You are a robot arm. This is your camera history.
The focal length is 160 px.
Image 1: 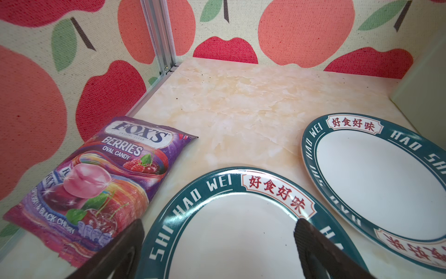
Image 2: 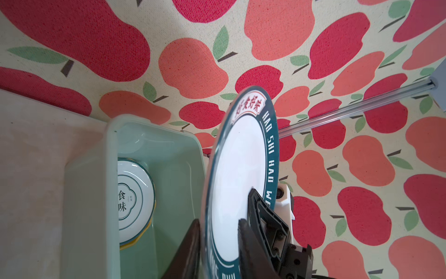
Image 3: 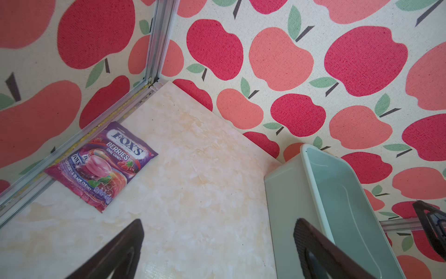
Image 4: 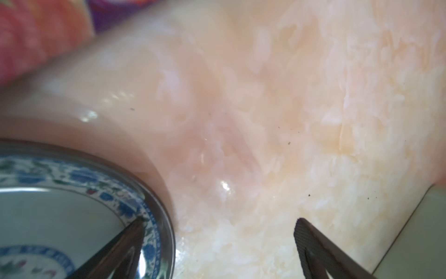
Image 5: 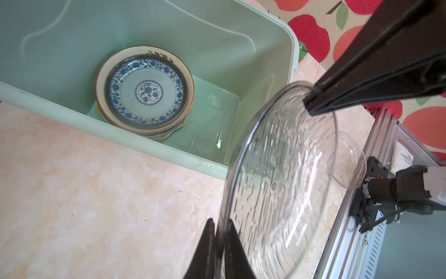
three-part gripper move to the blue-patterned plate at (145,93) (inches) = 5.7 left; 0.8 up; 10.3 forward
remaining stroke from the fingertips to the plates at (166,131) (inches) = 8.4
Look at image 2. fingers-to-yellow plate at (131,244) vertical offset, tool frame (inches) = 11.1 down
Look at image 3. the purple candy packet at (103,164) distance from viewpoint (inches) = 12.8
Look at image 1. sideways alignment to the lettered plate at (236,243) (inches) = 0.7 right
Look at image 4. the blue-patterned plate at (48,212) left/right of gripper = left
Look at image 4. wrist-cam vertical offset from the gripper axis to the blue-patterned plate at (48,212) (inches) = 0.9 up
